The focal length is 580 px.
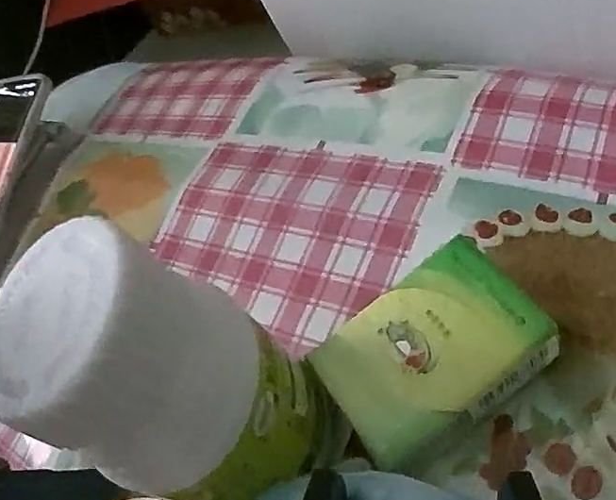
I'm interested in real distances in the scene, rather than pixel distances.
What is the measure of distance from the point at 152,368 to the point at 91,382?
0.014 metres

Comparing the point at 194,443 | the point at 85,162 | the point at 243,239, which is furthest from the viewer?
the point at 85,162

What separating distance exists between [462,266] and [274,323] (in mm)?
79

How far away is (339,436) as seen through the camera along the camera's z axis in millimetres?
175

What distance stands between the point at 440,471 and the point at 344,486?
0.066m

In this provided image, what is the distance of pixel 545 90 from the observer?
220 mm

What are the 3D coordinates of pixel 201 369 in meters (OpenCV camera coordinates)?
(-0.024, 0.025, 0.124)

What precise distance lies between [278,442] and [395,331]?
0.153ft

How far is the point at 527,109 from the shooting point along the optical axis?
0.709ft

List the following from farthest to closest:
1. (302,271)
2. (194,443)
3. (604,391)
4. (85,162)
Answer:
(85,162)
(302,271)
(604,391)
(194,443)

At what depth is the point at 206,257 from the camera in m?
0.249

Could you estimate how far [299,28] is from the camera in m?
0.333

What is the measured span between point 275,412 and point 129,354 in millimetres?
50

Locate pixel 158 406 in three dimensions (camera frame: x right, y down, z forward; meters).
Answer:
(-0.032, 0.032, 0.116)

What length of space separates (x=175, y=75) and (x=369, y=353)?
0.828ft

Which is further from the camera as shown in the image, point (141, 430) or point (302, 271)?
point (302, 271)

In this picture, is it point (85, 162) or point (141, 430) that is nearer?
point (141, 430)

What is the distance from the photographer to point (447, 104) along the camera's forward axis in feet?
0.771

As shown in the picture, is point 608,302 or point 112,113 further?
point 112,113

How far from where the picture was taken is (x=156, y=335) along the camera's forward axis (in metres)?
0.114

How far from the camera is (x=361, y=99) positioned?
25.8 cm

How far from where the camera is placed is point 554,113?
0.210 m

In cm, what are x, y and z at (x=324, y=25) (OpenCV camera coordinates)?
(0.5, -13.1, 32.0)
